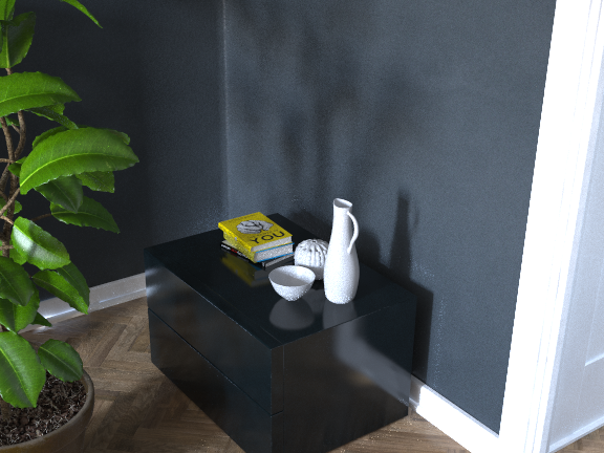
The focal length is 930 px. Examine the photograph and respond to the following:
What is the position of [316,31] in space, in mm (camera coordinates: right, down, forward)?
(41, -544, 2630)

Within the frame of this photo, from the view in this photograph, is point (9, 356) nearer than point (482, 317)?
Yes

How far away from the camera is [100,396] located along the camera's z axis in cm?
265

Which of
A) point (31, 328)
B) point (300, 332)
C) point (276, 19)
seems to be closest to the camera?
point (300, 332)

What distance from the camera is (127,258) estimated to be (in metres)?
3.12

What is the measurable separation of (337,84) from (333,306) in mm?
651

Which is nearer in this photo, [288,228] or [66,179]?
[66,179]

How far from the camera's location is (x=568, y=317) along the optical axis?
223cm

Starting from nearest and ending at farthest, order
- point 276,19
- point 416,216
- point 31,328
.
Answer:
point 416,216, point 276,19, point 31,328

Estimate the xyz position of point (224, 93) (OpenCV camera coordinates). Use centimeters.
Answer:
(-25, -44, 312)

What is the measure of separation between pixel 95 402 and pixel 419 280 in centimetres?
97

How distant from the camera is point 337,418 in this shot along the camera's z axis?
2388 millimetres

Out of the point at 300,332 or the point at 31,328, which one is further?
the point at 31,328

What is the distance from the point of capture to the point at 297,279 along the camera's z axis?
242 centimetres

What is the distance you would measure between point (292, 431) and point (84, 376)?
0.52m

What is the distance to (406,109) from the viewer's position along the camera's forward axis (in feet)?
7.82

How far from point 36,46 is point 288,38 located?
2.35 ft

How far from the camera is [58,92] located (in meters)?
1.78

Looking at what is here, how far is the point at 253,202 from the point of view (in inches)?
124

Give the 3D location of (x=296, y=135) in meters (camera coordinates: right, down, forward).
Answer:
(-0.02, -0.27, 2.83)

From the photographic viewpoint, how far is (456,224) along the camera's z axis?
2325 mm

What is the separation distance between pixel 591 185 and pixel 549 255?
0.20 metres

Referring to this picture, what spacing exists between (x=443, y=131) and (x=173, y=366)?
1.03 meters
